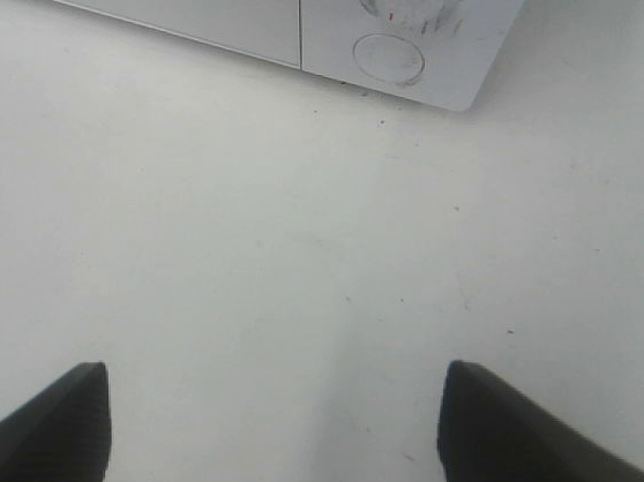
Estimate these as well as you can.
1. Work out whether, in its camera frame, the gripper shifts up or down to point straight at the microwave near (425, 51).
up
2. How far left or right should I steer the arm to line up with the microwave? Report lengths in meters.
0.076 meters right
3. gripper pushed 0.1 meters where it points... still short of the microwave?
yes
